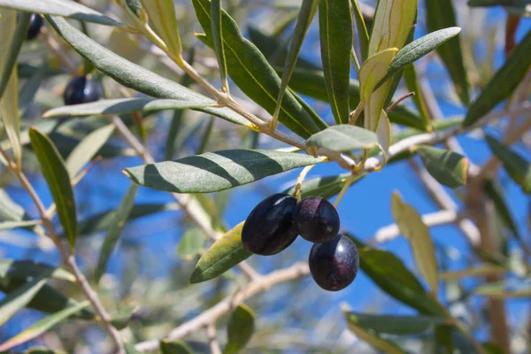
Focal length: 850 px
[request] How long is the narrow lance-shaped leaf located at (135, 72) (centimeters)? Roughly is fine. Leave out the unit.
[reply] 6
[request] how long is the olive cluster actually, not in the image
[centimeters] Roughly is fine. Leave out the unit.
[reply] 3
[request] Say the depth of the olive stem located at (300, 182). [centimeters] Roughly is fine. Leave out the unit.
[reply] 24
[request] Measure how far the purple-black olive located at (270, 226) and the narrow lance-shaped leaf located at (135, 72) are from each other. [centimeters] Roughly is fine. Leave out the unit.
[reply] 6
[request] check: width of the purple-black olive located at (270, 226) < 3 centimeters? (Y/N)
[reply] Y.
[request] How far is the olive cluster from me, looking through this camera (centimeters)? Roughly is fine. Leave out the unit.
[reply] 22
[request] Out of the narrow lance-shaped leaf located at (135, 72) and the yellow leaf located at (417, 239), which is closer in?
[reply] narrow lance-shaped leaf
